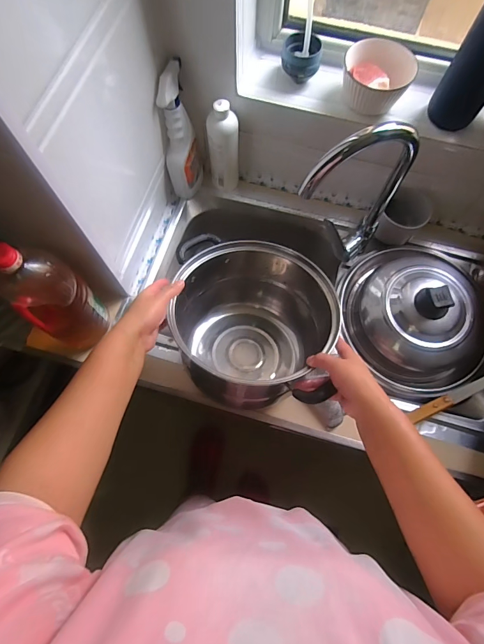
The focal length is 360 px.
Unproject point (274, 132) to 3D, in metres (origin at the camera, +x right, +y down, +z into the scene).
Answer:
(0.071, -0.416, 0.795)

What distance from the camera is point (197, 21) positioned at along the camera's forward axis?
22.98 inches

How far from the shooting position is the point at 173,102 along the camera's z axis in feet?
2.13

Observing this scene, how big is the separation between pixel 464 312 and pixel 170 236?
0.61m

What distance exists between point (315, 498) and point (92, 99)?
1.35m

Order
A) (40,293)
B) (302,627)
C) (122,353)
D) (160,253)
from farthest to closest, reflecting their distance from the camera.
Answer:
(160,253) → (40,293) → (122,353) → (302,627)

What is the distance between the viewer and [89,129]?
27.46 inches

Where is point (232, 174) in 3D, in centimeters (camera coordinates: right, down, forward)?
(-2.0, -32.7, 80.4)

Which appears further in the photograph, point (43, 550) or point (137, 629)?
point (43, 550)

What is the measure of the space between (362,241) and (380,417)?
42.1 centimetres

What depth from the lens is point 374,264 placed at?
0.76 metres

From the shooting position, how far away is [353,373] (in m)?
0.47

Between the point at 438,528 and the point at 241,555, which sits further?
the point at 438,528

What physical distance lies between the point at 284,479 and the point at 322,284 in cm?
98.3

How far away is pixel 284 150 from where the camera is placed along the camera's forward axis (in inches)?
32.13

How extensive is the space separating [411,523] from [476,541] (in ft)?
0.20

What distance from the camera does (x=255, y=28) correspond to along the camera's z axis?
26.41 inches

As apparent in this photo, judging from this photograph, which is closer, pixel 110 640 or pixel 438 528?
pixel 110 640

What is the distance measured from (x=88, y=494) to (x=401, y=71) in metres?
0.80

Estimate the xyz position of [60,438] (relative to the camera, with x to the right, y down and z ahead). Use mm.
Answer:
(-193, 124, 387)

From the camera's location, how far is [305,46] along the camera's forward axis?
63.5 centimetres

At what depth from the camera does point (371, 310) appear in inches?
28.50

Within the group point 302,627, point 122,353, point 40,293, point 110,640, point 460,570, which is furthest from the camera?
point 40,293
